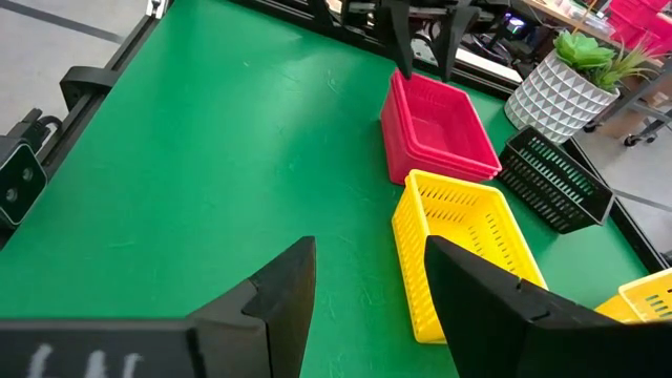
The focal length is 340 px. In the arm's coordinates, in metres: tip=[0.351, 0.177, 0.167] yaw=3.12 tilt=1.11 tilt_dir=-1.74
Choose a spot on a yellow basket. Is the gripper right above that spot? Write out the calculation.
Yellow basket: pixel (452, 208)
Going straight down, the gripper lands at: (282, 375)
Error right in the picture ≈ 0.153 m
Error up in the picture ≈ 0.162 m
Picture right, in the arm's axes = (cos(yaw), sin(yaw)) = (cos(3.12), sin(3.12)) = (-1.000, 0.022)
Picture up, in the arm's axes = (-sin(yaw), cos(yaw)) = (-0.022, -1.000)
Move = error right * picture right + error up * picture up = 0.153 * (-1.000, 0.022) + 0.162 * (-0.022, -1.000) = (-0.157, -0.159) m
Goal = tip + move = (0.351, 0.177) + (-0.157, -0.159) = (0.194, 0.018) m
Distance to move = sqrt((-0.157)^2 + (-0.159)^2) = 0.223 m
Lined up (within 0.02 m)? 0.223 >= 0.02, so no
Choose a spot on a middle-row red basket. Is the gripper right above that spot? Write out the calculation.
Middle-row red basket: pixel (458, 143)
Going straight down, the gripper lands at: (282, 375)
Error right in the picture ≈ 0.188 m
Error up in the picture ≈ 0.274 m
Picture right, in the arm's axes = (cos(yaw), sin(yaw)) = (cos(3.12), sin(3.12)) = (-1.000, 0.022)
Picture up, in the arm's axes = (-sin(yaw), cos(yaw)) = (-0.022, -1.000)
Move = error right * picture right + error up * picture up = 0.188 * (-1.000, 0.022) + 0.274 * (-0.022, -1.000) = (-0.194, -0.270) m
Goal = tip + move = (0.351, 0.177) + (-0.194, -0.270) = (0.157, -0.093) m
Distance to move = sqrt((-0.194)^2 + (-0.270)^2) = 0.332 m
Lined up (within 0.02 m)? 0.332 >= 0.02, so no
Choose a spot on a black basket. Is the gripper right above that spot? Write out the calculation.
Black basket: pixel (563, 193)
Going straight down, the gripper lands at: (282, 375)
Error right in the picture ≈ 0.321 m
Error up in the picture ≈ 0.222 m
Picture right, in the arm's axes = (cos(yaw), sin(yaw)) = (cos(3.12), sin(3.12)) = (-1.000, 0.022)
Picture up, in the arm's axes = (-sin(yaw), cos(yaw)) = (-0.022, -1.000)
Move = error right * picture right + error up * picture up = 0.321 * (-1.000, 0.022) + 0.222 * (-0.022, -1.000) = (-0.326, -0.215) m
Goal = tip + move = (0.351, 0.177) + (-0.326, -0.215) = (0.025, -0.038) m
Distance to move = sqrt((-0.326)^2 + (-0.215)^2) = 0.391 m
Lined up (within 0.02 m)? 0.391 >= 0.02, so no
